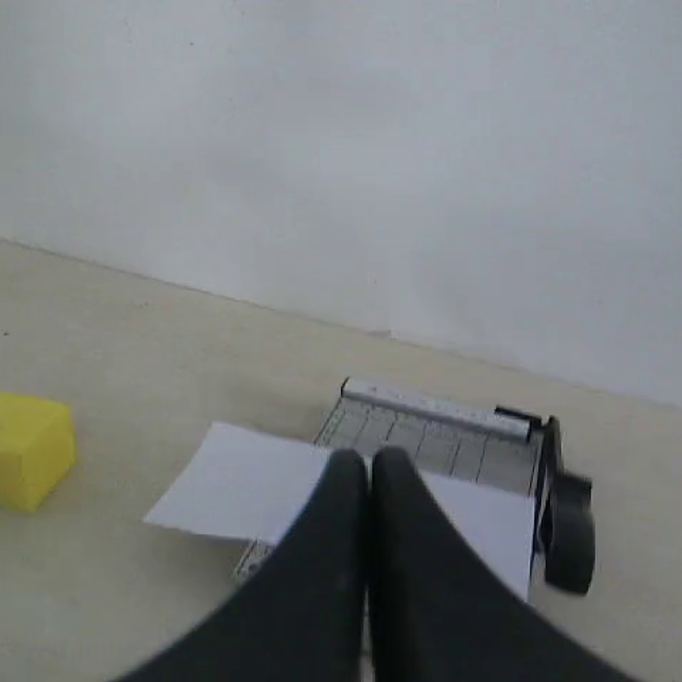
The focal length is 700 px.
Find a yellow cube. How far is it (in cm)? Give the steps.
Location: (12, 451)
Opposite edges: (0, 504), (22, 395)
Apparent size = sqrt((22 - 0)^2 + (504 - 395)^2) = 111 px
Real size ≈ 8.2 cm
Distance = focal length * real size / apparent size = 700 * 8.2 / 111 = 51.7 cm
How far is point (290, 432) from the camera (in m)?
0.63
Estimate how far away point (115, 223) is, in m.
0.83
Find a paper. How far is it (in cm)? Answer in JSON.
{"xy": [249, 482], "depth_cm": 52.8}
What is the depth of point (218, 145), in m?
0.73
